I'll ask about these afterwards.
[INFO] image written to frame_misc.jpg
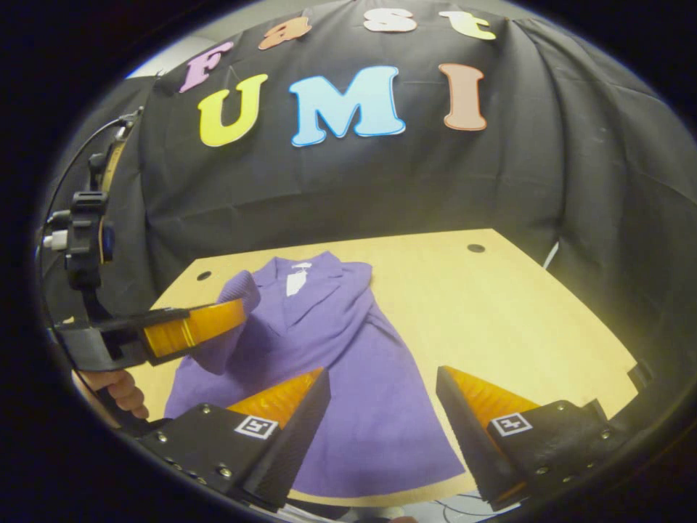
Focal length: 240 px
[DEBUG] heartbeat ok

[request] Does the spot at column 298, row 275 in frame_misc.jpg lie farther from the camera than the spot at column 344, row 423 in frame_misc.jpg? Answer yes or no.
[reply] yes
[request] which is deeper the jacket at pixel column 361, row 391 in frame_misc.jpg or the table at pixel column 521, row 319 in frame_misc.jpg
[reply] the table
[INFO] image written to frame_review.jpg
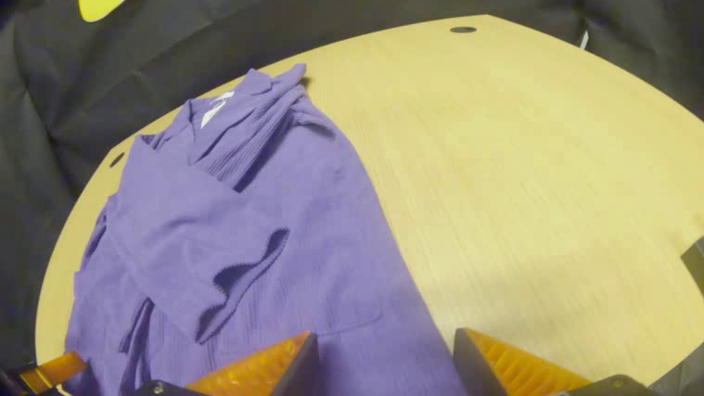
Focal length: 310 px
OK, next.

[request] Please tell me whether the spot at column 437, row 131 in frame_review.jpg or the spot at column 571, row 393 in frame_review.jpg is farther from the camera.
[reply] the spot at column 437, row 131 in frame_review.jpg
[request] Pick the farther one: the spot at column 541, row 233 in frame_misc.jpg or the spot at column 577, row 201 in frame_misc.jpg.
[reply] the spot at column 541, row 233 in frame_misc.jpg
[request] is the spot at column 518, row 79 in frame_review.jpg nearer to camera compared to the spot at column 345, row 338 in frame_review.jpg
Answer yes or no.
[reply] no
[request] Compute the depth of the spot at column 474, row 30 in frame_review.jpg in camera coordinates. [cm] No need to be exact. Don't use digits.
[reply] forty-seven centimetres
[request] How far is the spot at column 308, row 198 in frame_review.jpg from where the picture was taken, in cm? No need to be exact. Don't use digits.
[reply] twenty-four centimetres
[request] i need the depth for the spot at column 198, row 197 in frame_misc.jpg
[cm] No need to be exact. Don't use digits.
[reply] seventy-three centimetres
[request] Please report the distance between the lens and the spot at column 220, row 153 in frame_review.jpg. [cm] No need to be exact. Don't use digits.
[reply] thirty-one centimetres
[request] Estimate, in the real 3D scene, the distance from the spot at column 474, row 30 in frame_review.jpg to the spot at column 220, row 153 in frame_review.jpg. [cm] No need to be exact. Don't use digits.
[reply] fifty-three centimetres
